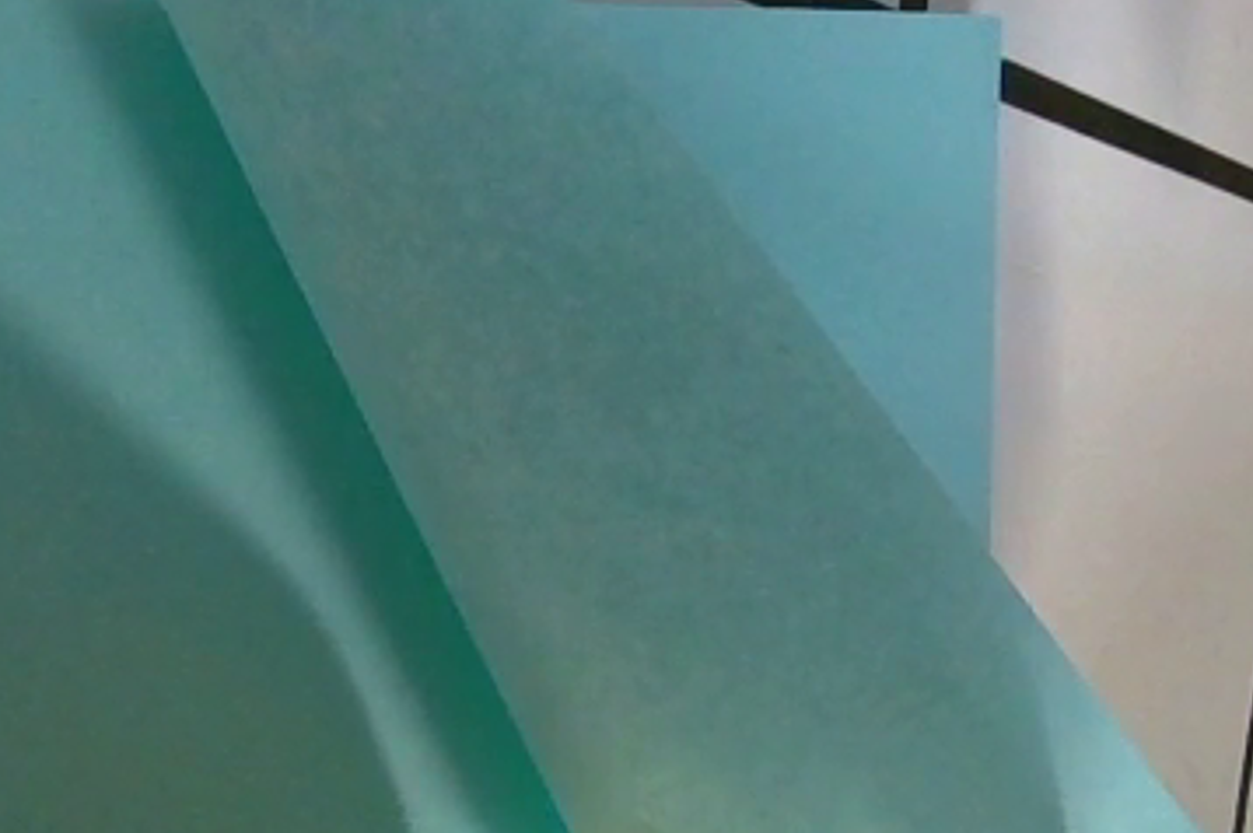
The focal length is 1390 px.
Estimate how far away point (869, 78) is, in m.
0.11
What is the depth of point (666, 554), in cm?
7.9
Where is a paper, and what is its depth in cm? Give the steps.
Pixel: (841, 789)
Edge pixels: (475, 632), (891, 424)
Size in the image = sqrt((891 - 475)**2 + (632 - 424)**2) = 465 px
Physical size ~ 2.8 cm
Depth = focal length * physical size / size in the image = 1390 * 2.8 / 465 = 8.4 cm
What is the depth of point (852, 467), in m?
0.08
